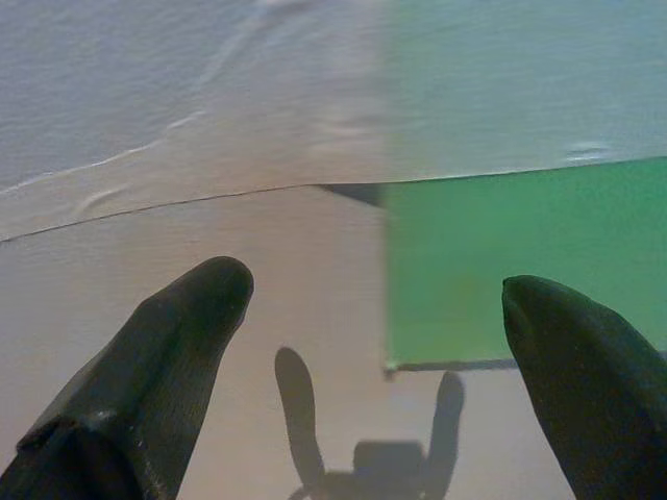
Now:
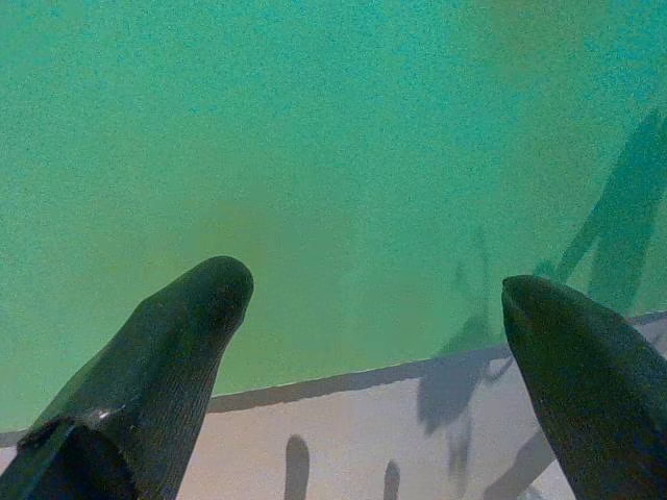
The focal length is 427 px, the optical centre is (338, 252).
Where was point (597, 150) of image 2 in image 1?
out of view
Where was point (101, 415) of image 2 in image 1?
on the gripper
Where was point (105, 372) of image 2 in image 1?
on the gripper
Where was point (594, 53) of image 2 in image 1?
out of view
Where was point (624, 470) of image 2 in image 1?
on the gripper
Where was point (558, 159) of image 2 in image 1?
out of view
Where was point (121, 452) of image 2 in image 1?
on the gripper
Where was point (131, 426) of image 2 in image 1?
on the gripper
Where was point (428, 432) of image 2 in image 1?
out of view
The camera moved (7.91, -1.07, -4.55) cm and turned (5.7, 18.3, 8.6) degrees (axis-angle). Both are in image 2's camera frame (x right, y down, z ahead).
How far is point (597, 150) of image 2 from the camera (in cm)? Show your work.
Match in image 1: out of view, so can't triangulate
Estimated depth ~ 21.0 cm
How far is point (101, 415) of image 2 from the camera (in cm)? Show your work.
Match in image 1: it moves with the camera, so can't triangulate
Estimated depth ~ 5.7 cm
